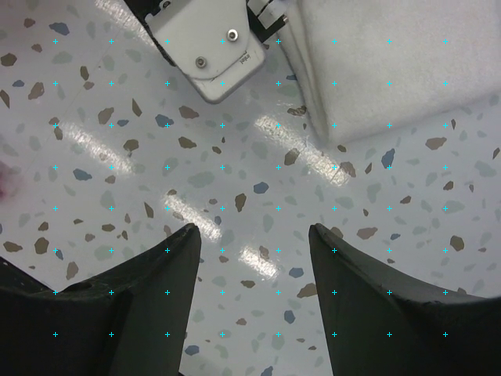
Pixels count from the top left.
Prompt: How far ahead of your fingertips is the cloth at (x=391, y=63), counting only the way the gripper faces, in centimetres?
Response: about 19.0 cm

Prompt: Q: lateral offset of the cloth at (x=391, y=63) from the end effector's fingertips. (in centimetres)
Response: 12.6 cm right

